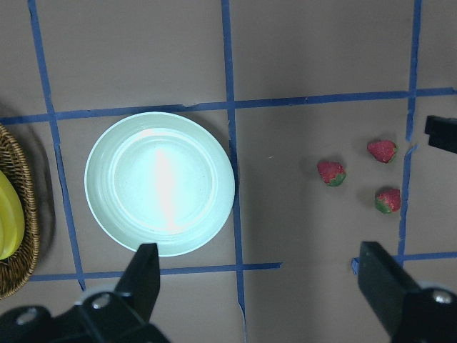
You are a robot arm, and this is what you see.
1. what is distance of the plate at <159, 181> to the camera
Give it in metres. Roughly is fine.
0.46 metres
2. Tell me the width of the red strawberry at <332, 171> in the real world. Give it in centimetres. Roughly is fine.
3 centimetres
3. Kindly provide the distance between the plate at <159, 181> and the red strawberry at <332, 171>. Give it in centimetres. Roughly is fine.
23 centimetres
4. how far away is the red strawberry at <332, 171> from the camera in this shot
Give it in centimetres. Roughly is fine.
44 centimetres
